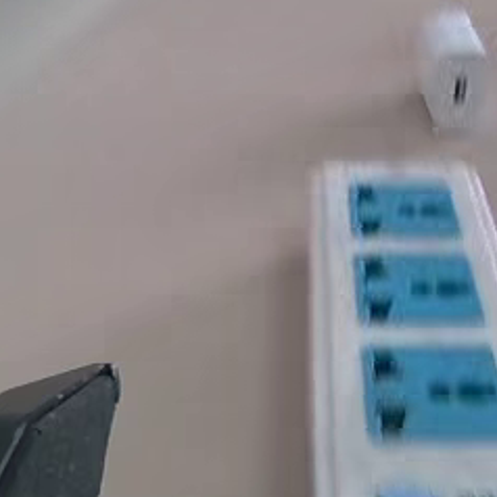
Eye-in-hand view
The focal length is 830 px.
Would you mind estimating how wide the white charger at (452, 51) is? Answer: 0.028 m.
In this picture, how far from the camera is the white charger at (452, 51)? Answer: 0.352 m.
